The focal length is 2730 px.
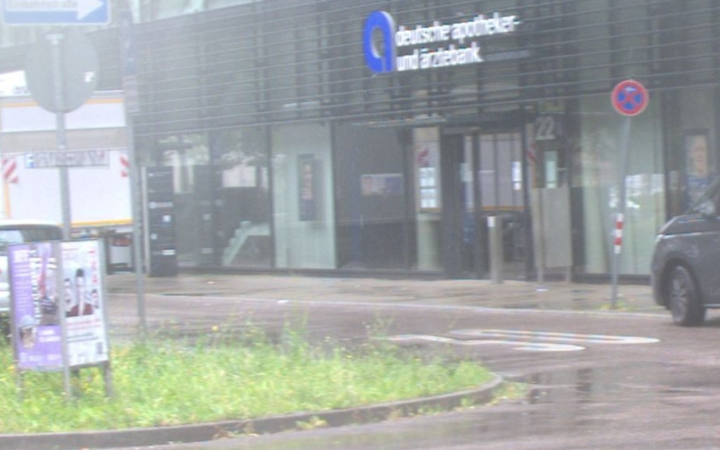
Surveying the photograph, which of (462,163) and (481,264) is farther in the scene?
(462,163)

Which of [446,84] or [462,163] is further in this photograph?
[462,163]

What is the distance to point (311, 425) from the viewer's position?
60.6 ft

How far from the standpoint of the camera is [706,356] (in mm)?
25486

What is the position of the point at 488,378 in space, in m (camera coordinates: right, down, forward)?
(1.00, 1.18, 21.20)

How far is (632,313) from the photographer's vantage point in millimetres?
32675

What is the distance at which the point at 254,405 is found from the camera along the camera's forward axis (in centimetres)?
1876

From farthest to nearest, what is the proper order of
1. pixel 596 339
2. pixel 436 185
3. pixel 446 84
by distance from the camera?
pixel 436 185 > pixel 446 84 > pixel 596 339

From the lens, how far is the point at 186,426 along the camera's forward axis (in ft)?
58.9

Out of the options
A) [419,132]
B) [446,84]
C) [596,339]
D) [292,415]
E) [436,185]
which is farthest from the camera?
[436,185]

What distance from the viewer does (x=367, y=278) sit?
46492mm

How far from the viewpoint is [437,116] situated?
5134 centimetres

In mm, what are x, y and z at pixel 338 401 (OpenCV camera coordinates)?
(-149, 1241, 19258)

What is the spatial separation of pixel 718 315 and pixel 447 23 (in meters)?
15.1

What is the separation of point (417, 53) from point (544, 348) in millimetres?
17235

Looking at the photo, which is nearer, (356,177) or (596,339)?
(596,339)

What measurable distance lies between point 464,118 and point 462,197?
24.8 feet

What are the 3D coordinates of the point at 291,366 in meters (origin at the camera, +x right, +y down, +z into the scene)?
(-0.52, 1.08, 20.81)

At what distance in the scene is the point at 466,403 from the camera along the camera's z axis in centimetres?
1996

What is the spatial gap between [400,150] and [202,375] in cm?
2718

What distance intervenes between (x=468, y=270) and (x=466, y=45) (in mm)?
3798

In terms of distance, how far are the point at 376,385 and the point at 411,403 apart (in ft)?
2.11

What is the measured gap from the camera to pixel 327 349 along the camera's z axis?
843 inches
